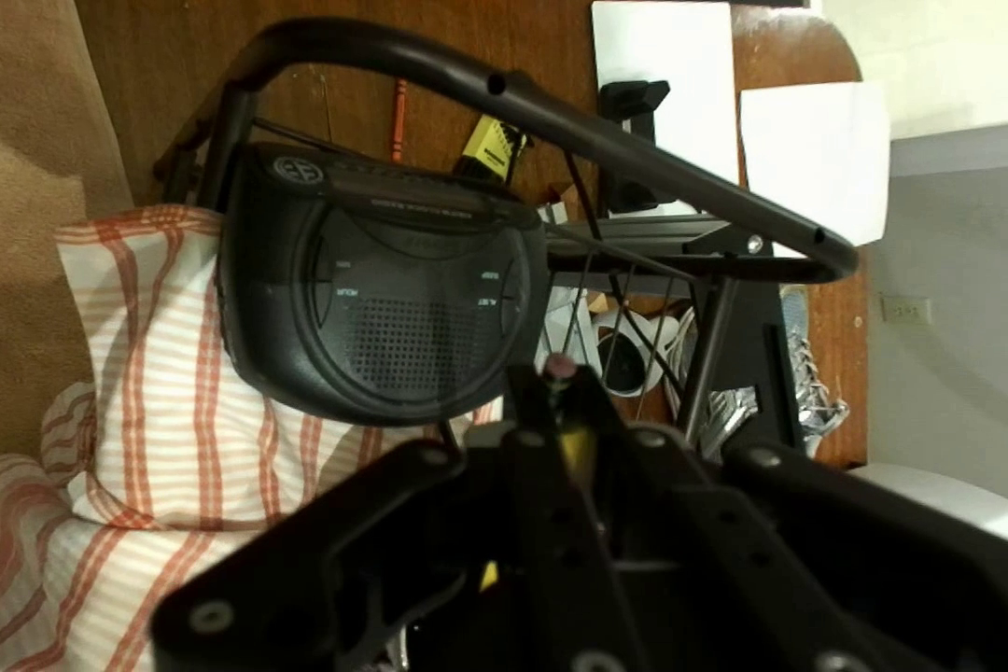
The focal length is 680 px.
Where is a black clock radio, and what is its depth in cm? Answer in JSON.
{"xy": [383, 258], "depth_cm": 25.3}
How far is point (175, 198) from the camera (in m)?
0.429
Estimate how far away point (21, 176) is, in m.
0.510
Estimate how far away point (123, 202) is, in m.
0.546
